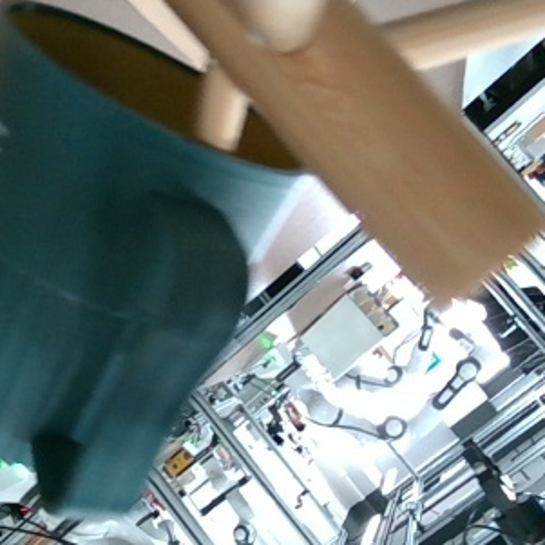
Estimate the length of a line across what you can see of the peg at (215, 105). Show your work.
Actual span ≈ 1.1 cm
Edges: (197, 101), (246, 114)
Apparent span = √((246 - 197)² + (114 - 101)²) = 51 px
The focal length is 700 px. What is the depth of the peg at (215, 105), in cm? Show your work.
Depth = focal length × actual span / apparent span = 700 × 1.1 / 51 = 15.1 cm
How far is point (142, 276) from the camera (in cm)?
14.6
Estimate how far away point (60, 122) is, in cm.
14.0
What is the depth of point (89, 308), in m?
0.150
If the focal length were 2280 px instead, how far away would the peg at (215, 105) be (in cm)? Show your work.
Depth = focal length × actual span / apparent span = 2280 × 1.1 / 51 = 49.2 cm
